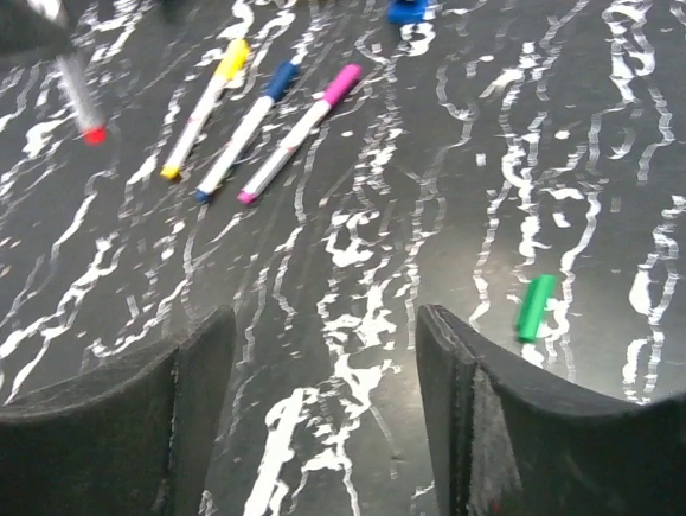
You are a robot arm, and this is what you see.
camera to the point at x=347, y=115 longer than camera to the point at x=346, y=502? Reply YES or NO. YES
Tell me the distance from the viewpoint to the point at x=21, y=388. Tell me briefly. The point at x=21, y=388 appears at a camera distance of 32.3 cm.
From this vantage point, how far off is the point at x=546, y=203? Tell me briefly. The point at x=546, y=203 has a depth from the camera of 30.5 cm.
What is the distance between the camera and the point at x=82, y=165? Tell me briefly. Relative to the camera, the point at x=82, y=165 sits at a depth of 39.8 cm.
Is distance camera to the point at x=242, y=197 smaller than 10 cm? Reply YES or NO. NO
